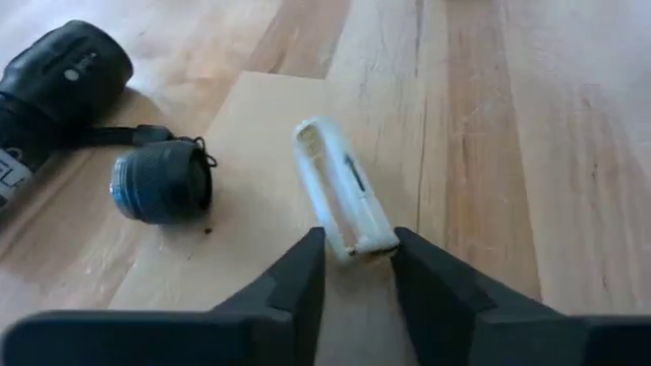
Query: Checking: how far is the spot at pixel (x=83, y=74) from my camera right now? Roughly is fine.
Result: The depth is 5 inches.
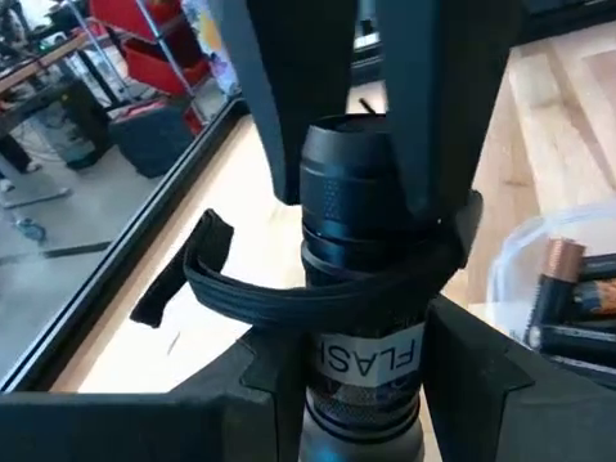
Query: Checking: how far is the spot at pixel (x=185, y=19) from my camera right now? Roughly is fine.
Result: The depth is 98 inches.
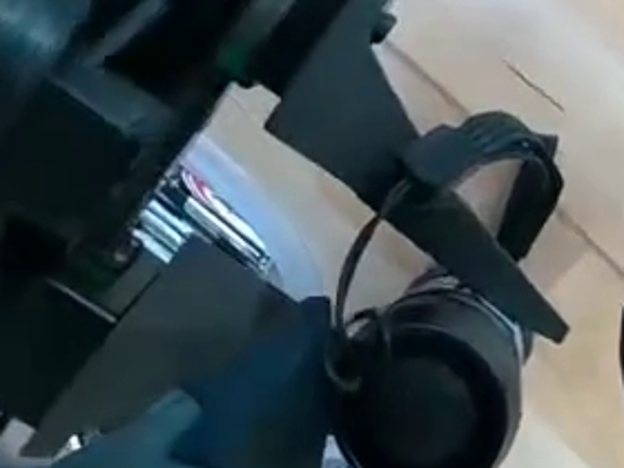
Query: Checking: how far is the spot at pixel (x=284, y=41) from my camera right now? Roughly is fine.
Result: The depth is 4 inches.
